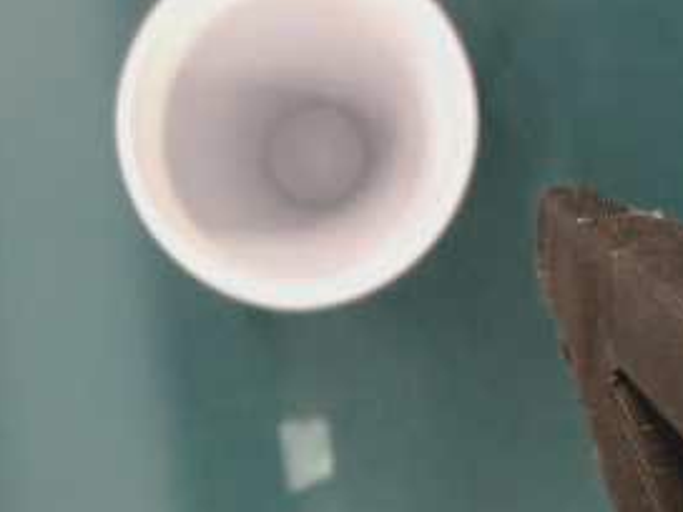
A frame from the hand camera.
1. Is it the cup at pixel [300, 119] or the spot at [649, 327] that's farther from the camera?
The cup at pixel [300, 119].
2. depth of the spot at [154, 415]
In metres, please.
0.428 metres.
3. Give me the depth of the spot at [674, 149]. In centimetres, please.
42.6 centimetres.
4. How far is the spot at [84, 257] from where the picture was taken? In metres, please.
0.431 metres.
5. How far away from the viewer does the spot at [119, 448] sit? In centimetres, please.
42.9 centimetres.
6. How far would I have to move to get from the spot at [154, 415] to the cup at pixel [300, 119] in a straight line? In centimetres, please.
9.0 centimetres.
